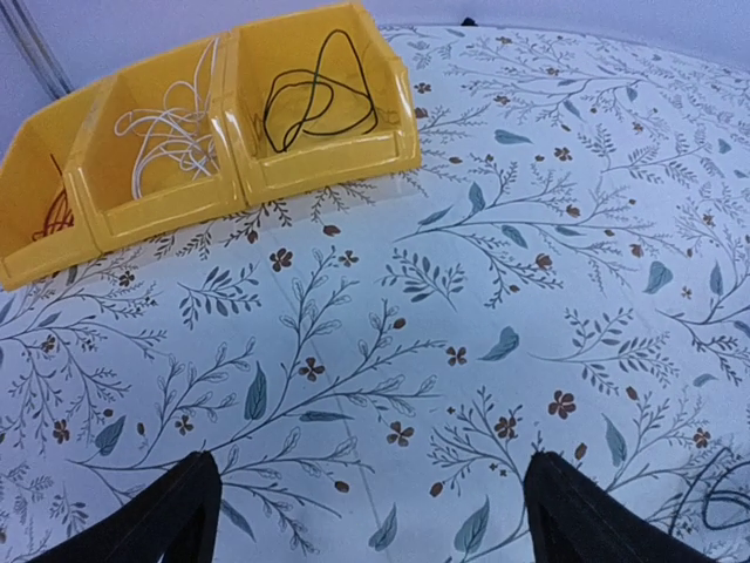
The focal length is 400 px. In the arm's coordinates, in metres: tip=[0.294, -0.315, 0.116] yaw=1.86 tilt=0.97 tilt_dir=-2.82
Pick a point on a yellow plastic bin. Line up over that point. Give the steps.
Yellow plastic bin: pixel (264, 49)
Where the gripper would land: (384, 481)
Offset right in the image ≈ -0.101 m
Offset up in the image ≈ 0.331 m
Image right, in the arm's axes = (cos(yaw), sin(yaw)) = (cos(1.86), sin(1.86)) = (-0.285, 0.958)
Image up, in the arm's axes = (-sin(yaw), cos(yaw)) = (-0.958, -0.285)
Move = offset right × image right + offset up × image up = -0.101 × (-0.285, 0.958) + 0.331 × (-0.958, -0.285) = (-0.288, -0.191) m
New position = tip + move = (0.294, -0.315) + (-0.288, -0.191) = (0.006, -0.506) m
Length of the move = √((-0.288)² + (-0.191)²) = 0.346 m
Lined up already (within 0.02 m)? 0.346 ≥ 0.02, so no
